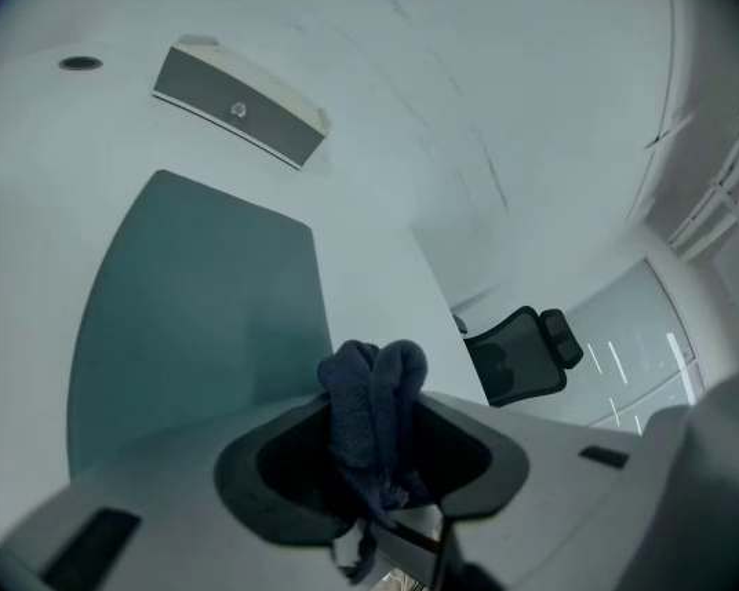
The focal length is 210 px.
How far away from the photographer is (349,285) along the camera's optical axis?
0.217m

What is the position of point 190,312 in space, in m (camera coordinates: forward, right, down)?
(0.083, -0.087, 0.008)

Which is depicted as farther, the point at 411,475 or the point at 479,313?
the point at 479,313

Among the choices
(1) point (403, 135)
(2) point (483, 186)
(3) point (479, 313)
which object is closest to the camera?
(1) point (403, 135)

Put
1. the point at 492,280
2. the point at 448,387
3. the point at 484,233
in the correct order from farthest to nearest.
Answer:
1. the point at 492,280
2. the point at 484,233
3. the point at 448,387

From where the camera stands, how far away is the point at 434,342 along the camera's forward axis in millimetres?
307

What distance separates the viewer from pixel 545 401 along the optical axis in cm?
128.6

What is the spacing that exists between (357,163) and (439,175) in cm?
20.4

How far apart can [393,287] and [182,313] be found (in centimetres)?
25.0

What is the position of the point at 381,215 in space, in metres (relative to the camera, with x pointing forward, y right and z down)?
(0.427, 0.025, -0.171)

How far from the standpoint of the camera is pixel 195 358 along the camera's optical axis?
75 mm

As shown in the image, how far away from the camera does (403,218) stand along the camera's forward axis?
1.823 feet

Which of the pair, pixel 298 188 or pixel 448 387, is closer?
pixel 298 188

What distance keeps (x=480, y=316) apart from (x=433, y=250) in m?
1.107

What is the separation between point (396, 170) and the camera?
422 mm

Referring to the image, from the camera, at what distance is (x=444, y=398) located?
9.6 centimetres

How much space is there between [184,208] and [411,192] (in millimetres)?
487

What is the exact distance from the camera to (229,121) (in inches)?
6.95

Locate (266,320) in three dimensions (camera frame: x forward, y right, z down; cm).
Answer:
(11.5, -6.1, 1.5)

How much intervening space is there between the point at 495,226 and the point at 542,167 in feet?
0.828

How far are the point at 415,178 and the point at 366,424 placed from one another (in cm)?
50.6

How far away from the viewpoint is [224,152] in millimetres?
166

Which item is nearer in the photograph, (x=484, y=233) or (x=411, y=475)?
(x=411, y=475)
